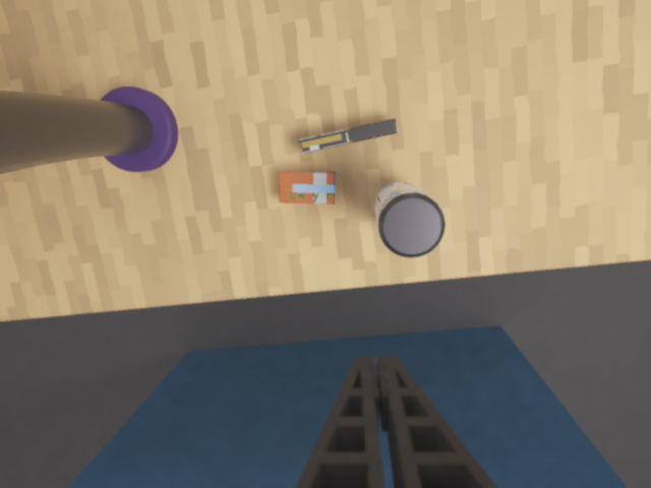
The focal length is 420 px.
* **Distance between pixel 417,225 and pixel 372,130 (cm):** 13
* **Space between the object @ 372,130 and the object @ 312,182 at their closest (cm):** 2
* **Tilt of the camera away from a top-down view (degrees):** 13
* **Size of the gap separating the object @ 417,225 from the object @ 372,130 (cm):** 5
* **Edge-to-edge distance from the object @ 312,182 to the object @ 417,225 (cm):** 4
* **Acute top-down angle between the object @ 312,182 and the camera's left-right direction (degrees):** 1
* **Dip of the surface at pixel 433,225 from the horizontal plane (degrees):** 0
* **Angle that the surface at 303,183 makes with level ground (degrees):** 0
